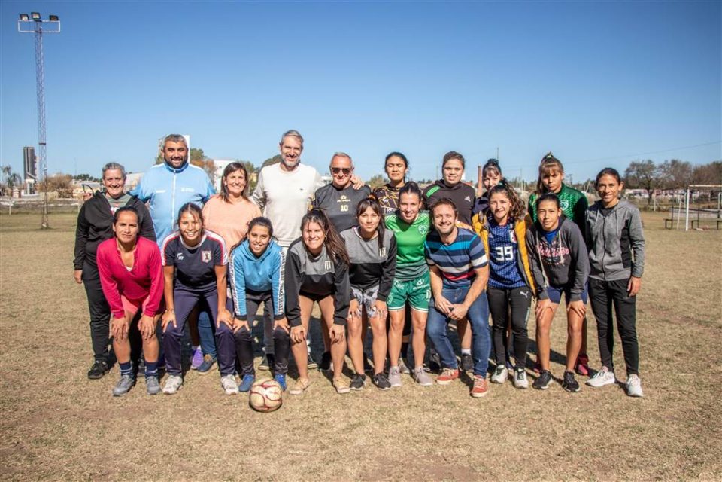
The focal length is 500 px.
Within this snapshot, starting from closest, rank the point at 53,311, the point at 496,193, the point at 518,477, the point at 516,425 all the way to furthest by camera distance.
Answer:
the point at 518,477, the point at 516,425, the point at 496,193, the point at 53,311

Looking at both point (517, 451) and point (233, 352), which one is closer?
point (517, 451)

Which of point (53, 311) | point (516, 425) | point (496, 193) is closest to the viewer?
point (516, 425)

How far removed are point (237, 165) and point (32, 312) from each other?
17.7ft

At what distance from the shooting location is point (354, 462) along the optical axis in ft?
12.3

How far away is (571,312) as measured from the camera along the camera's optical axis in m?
5.12

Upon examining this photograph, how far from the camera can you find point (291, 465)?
3.68 meters

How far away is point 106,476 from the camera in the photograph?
3570 millimetres

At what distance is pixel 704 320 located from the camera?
305 inches

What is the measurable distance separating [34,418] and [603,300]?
5.60 metres

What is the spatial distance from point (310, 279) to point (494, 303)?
6.39ft

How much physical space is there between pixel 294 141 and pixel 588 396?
13.5ft

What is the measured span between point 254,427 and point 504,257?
9.64 feet

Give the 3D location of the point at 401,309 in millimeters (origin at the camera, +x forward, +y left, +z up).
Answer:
(5316, -430, -728)

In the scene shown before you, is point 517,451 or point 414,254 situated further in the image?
point 414,254

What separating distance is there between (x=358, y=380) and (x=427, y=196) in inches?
88.9

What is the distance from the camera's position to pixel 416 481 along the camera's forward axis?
3.50 meters

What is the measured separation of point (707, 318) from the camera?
7.82 metres

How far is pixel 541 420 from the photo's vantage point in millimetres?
4398

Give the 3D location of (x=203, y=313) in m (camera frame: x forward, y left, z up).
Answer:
(5.53, 1.75, -0.81)

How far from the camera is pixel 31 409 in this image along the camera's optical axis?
15.3 ft

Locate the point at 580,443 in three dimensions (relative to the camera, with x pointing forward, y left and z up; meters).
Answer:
(4.00, -1.76, -1.62)

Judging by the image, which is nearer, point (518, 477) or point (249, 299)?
point (518, 477)
